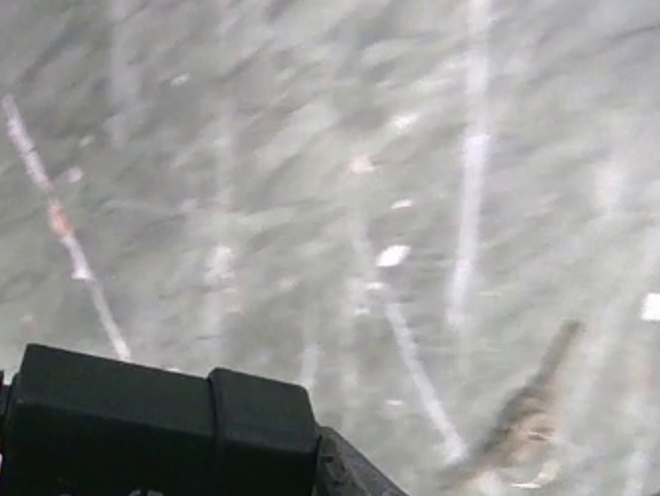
The distance between the lens and the surface at (272, 205) is 241mm.
Between the surface at (254, 125) and the surface at (599, 375), the one that comes first in depth is the surface at (254, 125).
The surface at (589, 338) lies at roughly 301mm from the camera.
In this photo, of the surface at (625, 344) and the surface at (149, 40), the one closer to the camera is the surface at (149, 40).
The surface at (226, 76) lies at roughly 229mm from the camera.
